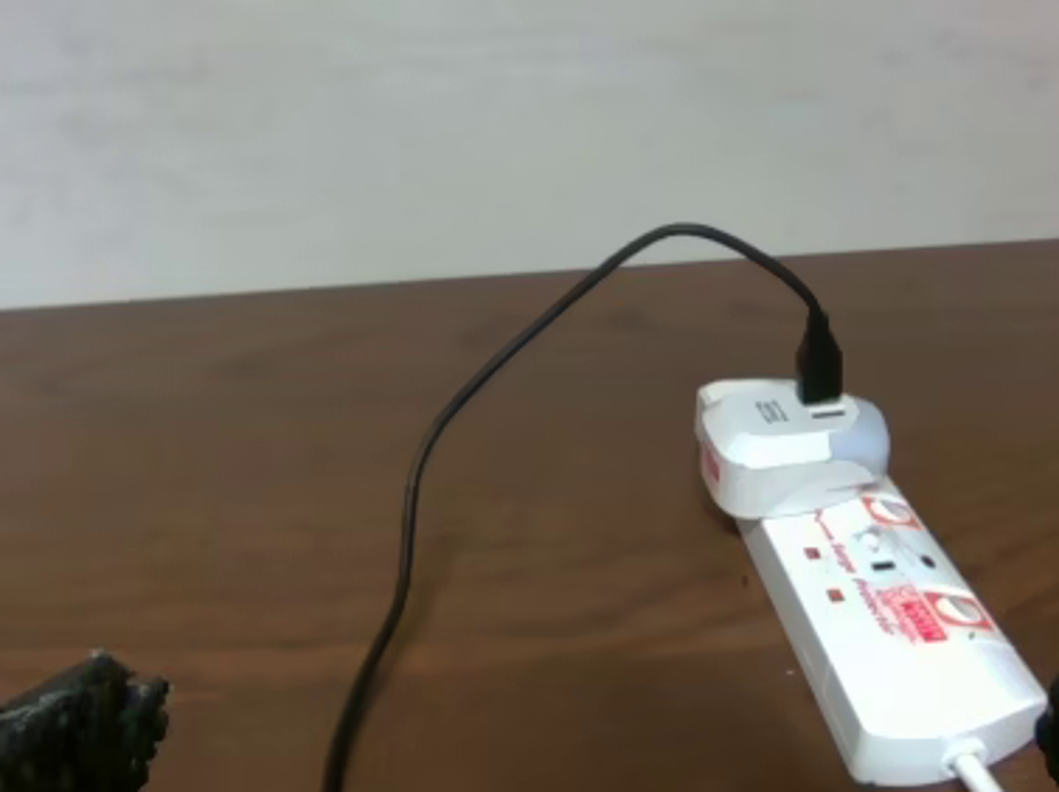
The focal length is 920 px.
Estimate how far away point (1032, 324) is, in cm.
53.9
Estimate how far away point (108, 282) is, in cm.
59.2
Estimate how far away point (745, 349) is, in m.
0.523
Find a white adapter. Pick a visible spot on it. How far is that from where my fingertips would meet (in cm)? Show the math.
Where the fingertips would meet: at (568, 737), depth ≈ 9.5 cm
White adapter: at (793, 453), depth ≈ 33.6 cm
Ahead = object depth - fingertip depth = 33.6 - 9.5 = 24.1 cm
Right of the fingertips ≈ 8.3 cm
Down from the fingertips ≈ -1.6 cm
Total distance = √(ahead² + right² + down²) = √(24.1² + 8.3² + (-1.6)²) = 25.5 cm
